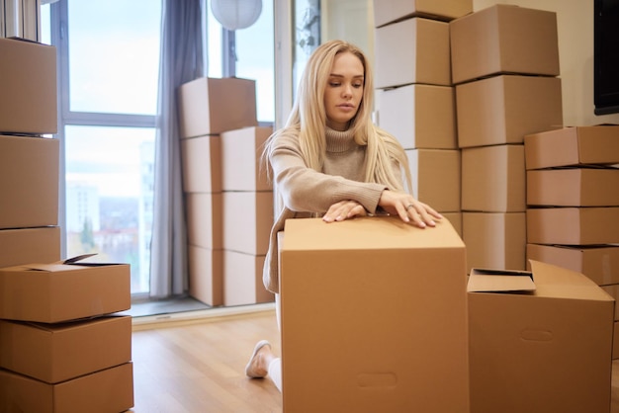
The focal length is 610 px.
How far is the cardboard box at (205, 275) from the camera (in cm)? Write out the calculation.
Edge pixels: (207, 248), (207, 304)
Real span ≈ 33.1 cm
Apparent span = 304 − 248 = 56 px
Distance from the camera = focal length × real span / apparent span = 610 × 33.1 / 56 = 360.6 cm
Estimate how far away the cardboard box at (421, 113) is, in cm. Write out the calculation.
Edge pixels: (378, 117), (456, 117)
Real span ≈ 31.6 cm
Apparent span = 456 − 378 = 78 px
Distance from the camera = focal length × real span / apparent span = 610 × 31.6 / 78 = 247.1 cm
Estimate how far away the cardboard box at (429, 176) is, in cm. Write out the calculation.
Edge pixels: (438, 149), (438, 211)
Real span ≈ 25.2 cm
Apparent span = 211 − 149 = 62 px
Distance from the camera = focal length × real span / apparent span = 610 × 25.2 / 62 = 247.9 cm
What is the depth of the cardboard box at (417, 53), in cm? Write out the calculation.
Edge pixels: (374, 54), (450, 54)
Real span ≈ 30.8 cm
Apparent span = 450 − 374 = 76 px
Distance from the camera = focal length × real span / apparent span = 610 × 30.8 / 76 = 247.2 cm
